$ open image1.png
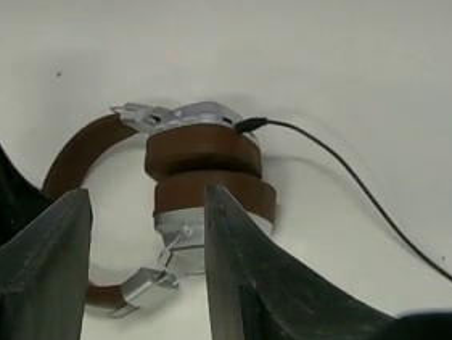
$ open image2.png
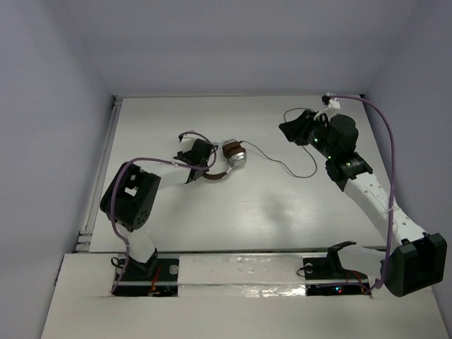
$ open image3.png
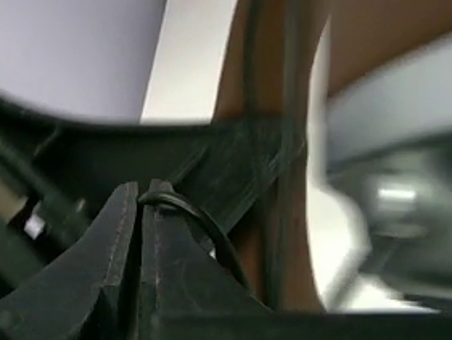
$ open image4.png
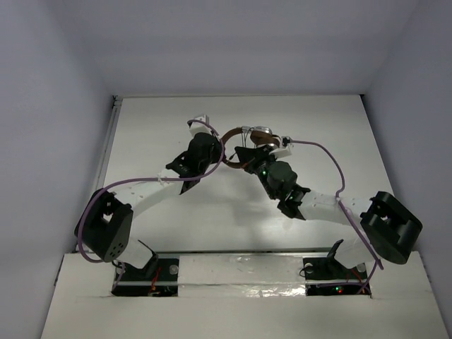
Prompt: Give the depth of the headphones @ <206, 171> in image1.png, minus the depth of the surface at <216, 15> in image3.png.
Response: -9.6 inches

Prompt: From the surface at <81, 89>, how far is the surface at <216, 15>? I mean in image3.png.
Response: 8.3 inches

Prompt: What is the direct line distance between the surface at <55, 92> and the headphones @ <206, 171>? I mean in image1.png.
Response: 9.7 inches

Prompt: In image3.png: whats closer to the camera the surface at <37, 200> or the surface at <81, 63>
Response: the surface at <37, 200>

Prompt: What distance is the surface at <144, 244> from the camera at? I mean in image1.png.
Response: 19.0 inches

